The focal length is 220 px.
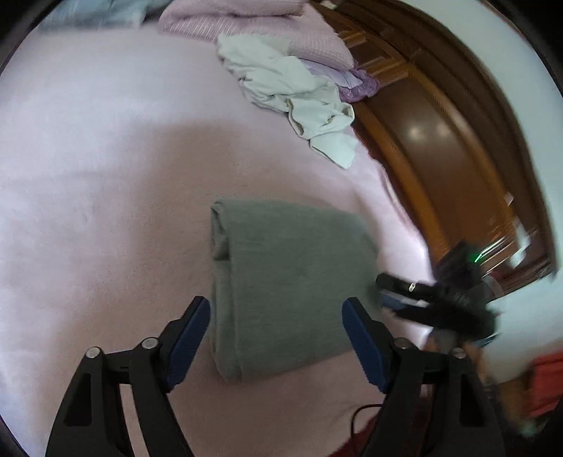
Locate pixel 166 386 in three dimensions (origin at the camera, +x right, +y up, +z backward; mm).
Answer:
(-38, -51, -56)

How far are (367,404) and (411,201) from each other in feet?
1.754

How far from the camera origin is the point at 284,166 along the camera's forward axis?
0.999 ft

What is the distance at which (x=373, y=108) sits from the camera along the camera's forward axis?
0.563m

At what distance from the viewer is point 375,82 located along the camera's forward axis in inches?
20.27

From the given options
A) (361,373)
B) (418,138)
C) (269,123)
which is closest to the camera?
(361,373)

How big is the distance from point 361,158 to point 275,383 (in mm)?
517

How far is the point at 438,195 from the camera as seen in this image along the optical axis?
49.0 cm

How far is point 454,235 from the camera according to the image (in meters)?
0.472

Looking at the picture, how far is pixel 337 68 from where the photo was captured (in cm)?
50.1

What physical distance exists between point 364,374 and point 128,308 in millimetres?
279

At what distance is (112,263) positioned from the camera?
13.8cm

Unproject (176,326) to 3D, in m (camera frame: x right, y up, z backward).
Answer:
(-0.044, -0.037, -0.082)

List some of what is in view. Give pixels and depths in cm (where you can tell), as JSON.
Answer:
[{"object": "pink bed cover", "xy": [105, 175], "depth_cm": 15.6}, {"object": "crumpled pale green-white garment", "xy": [291, 91], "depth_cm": 34.0}, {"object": "lilac cloth", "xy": [352, 81], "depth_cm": 54.7}, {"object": "folded grey garment", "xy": [289, 281]}]

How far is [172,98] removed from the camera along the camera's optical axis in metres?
0.240

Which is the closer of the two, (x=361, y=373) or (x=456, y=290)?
(x=456, y=290)

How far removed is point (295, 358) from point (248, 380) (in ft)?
0.154

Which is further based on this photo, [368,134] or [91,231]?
[368,134]
